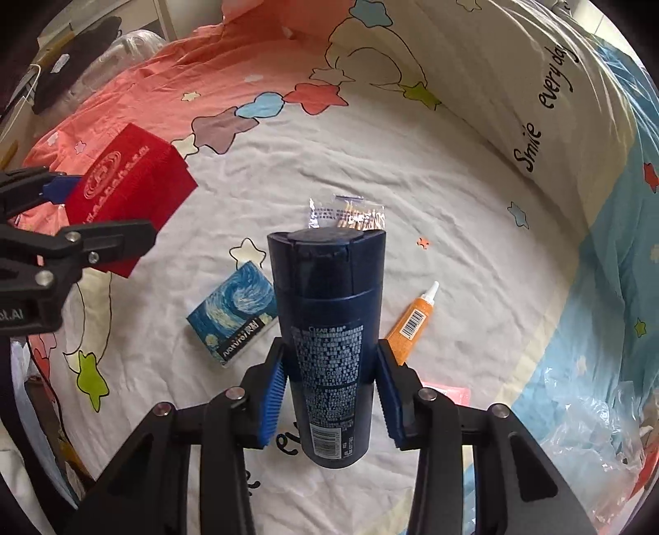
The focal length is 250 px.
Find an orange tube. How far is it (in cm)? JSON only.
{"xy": [411, 325], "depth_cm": 17.4}
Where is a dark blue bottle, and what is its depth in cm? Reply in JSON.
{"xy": [327, 325], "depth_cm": 8.4}
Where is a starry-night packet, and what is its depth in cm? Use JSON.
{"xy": [233, 316], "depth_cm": 15.8}
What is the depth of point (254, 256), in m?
0.192
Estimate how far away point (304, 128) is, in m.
0.237
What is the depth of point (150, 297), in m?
0.178
